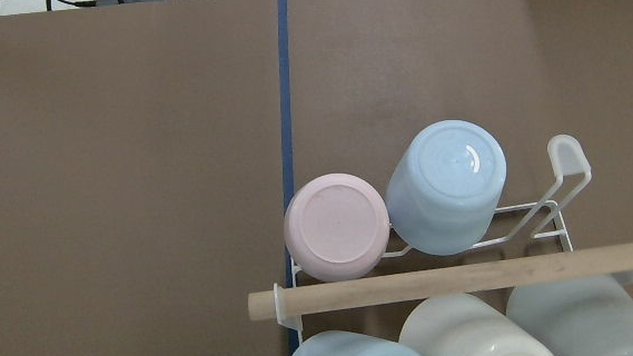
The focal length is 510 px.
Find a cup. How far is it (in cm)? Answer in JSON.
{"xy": [445, 185], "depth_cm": 29.5}
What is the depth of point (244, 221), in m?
0.455
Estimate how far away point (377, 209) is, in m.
0.292
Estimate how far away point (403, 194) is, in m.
0.317
